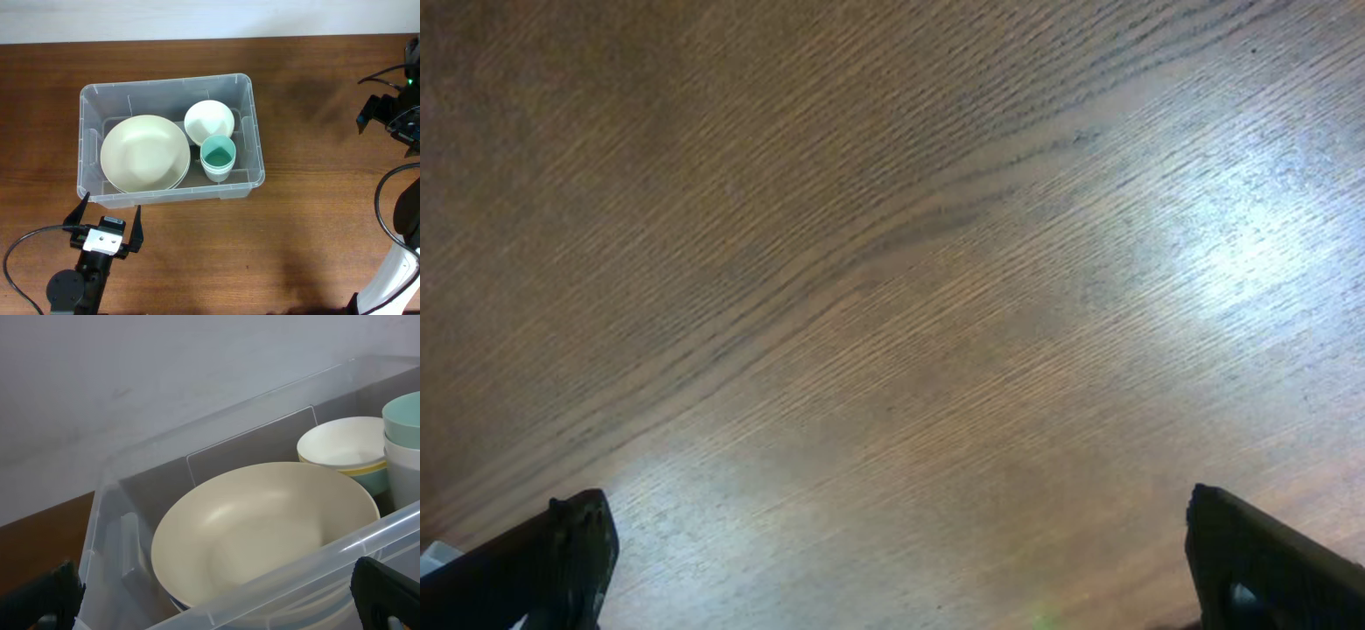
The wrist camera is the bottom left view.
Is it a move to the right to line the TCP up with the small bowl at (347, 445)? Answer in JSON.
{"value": true}

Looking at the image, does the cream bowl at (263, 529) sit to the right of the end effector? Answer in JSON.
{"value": true}

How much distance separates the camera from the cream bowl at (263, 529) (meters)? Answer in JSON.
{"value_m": 0.315}

